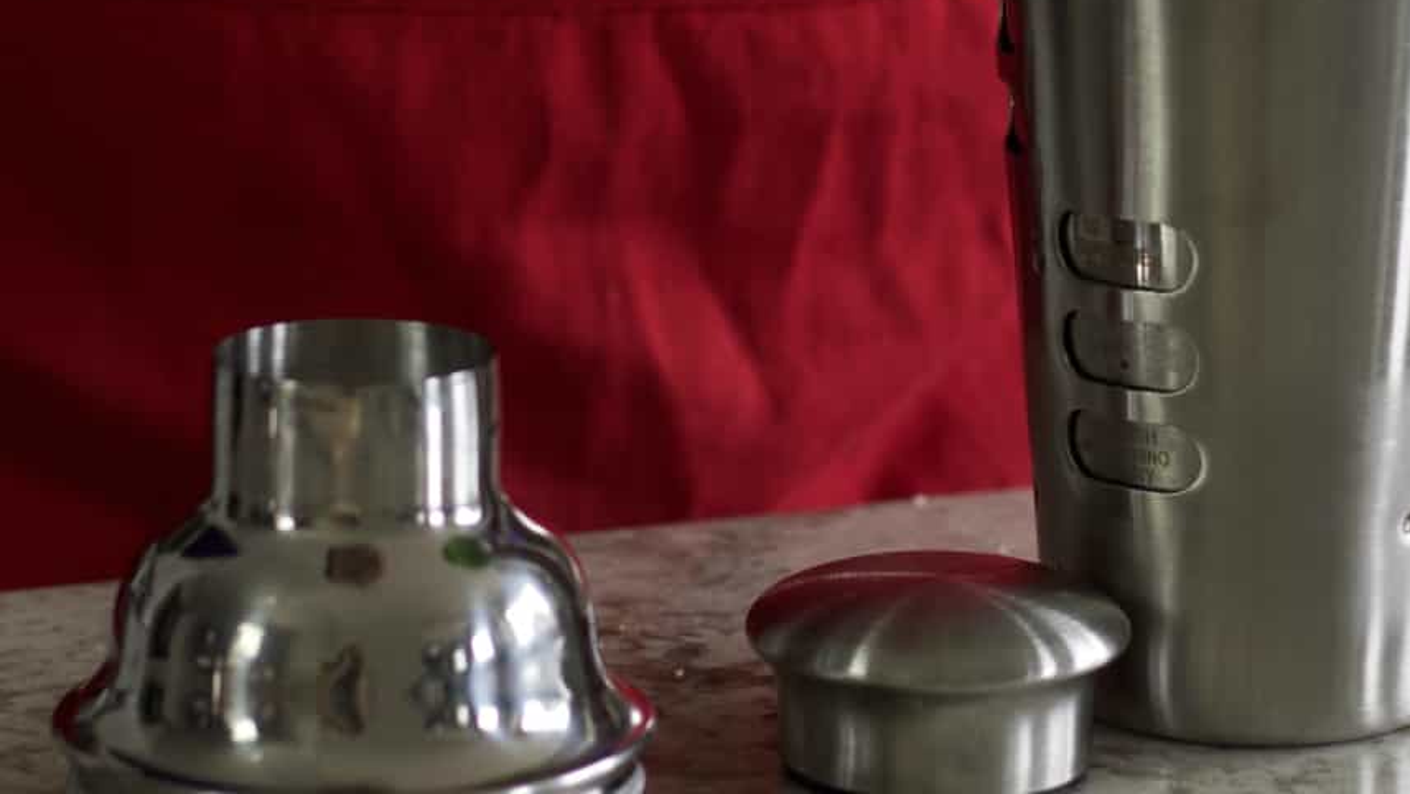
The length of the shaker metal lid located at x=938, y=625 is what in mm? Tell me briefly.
Estimated 59 mm.
